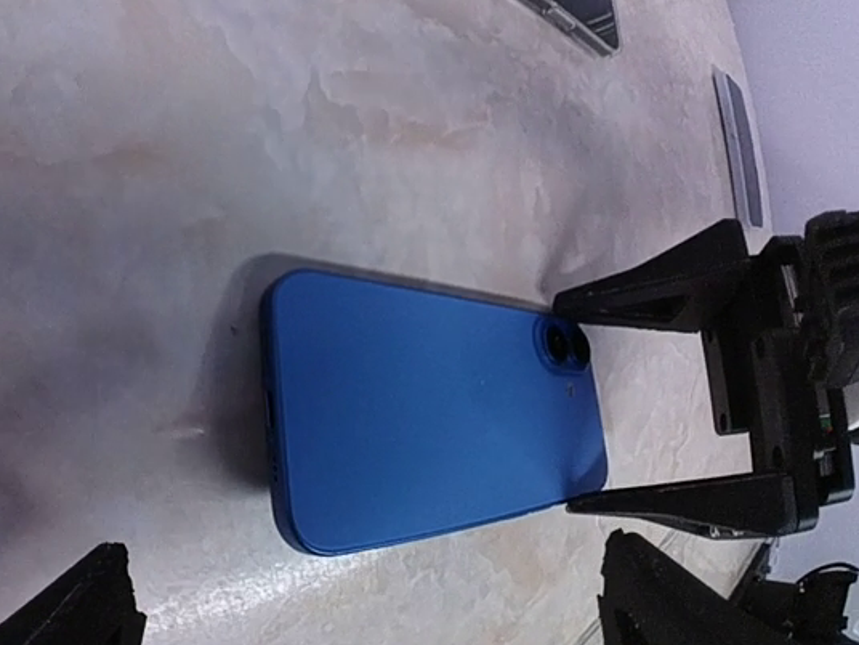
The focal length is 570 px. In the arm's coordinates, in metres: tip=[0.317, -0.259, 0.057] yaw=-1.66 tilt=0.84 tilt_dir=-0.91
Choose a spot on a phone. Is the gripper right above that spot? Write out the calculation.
Phone: pixel (428, 414)
Going straight down, the gripper lands at: (282, 534)
Offset right in the picture ≈ 0.048 m
Offset up in the picture ≈ 0.022 m
Picture right, in the arm's axes = (cos(yaw), sin(yaw)) = (cos(-1.66), sin(-1.66)) = (-0.089, -0.996)
Picture up, in the arm's axes = (-sin(yaw), cos(yaw)) = (0.996, -0.089)
Move = offset right × picture right + offset up × picture up = 0.048 × (-0.089, -0.996) + 0.022 × (0.996, -0.089) = (0.018, -0.050) m
New position = tip + move = (0.317, -0.259) + (0.018, -0.050) = (0.335, -0.309) m
Length of the move = √(0.018² + (-0.050)²) = 0.053 m
Lined up (within 0.02 m)? 0.053 ≥ 0.02, so no
